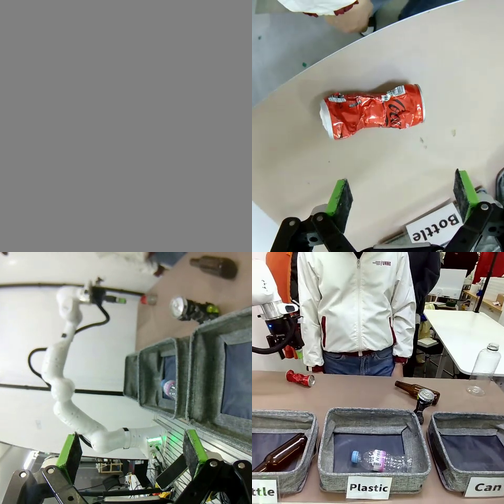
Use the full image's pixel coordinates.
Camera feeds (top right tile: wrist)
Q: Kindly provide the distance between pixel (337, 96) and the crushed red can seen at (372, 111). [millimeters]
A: It's about 46 mm.
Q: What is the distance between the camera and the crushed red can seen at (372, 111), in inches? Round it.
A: The crushed red can seen at (372, 111) sits about 9 in away.
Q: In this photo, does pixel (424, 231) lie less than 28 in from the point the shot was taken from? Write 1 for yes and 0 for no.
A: 1
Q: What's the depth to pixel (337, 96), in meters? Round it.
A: 0.22 m or so.
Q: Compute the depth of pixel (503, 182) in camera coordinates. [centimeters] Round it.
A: It's roughly 35 cm from the lens.
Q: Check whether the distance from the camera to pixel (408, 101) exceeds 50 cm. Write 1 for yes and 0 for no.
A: 0
